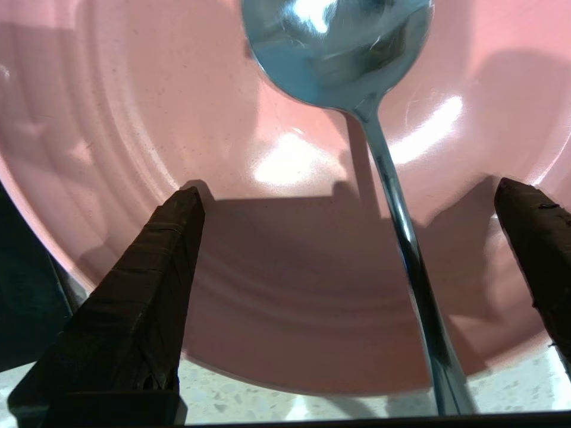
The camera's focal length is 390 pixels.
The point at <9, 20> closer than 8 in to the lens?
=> Yes
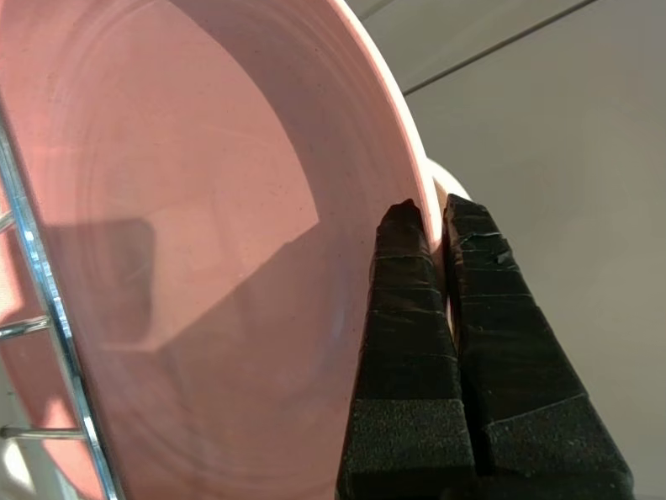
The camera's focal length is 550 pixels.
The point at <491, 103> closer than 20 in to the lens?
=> Yes
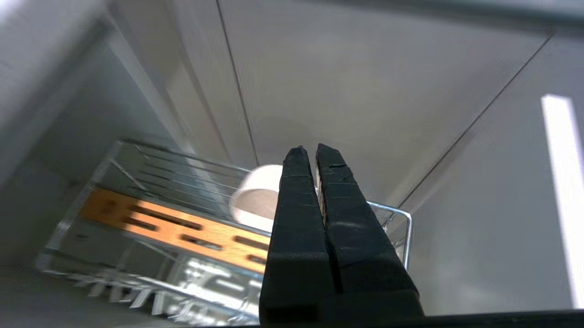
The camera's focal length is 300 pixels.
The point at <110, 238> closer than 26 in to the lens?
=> Yes
